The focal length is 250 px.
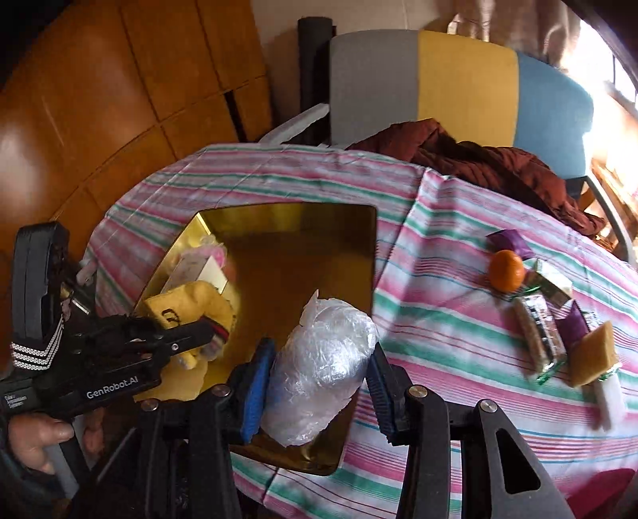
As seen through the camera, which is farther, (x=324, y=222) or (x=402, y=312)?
(x=324, y=222)

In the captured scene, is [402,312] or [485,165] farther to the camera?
[485,165]

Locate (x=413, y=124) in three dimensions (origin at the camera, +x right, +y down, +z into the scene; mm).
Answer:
(236, -384, 484)

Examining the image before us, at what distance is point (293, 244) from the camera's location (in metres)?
0.33

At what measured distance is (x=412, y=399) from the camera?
7.0 cm

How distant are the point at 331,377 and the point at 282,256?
0.807ft

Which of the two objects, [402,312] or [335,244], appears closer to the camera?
[402,312]

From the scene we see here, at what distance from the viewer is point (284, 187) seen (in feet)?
1.41

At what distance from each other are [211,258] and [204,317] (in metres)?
0.10

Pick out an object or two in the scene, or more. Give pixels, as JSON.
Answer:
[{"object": "colour-blocked chair", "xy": [467, 80]}]

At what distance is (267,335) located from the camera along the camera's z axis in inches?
10.14

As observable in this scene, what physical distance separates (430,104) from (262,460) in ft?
3.38

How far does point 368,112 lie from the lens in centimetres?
80.3

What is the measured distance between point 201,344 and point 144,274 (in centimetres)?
29.1

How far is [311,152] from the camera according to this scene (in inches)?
20.00

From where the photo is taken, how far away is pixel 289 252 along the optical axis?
325mm

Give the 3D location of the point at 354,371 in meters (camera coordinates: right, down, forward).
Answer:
(0.015, 0.038, 0.096)

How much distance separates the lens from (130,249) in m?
0.42
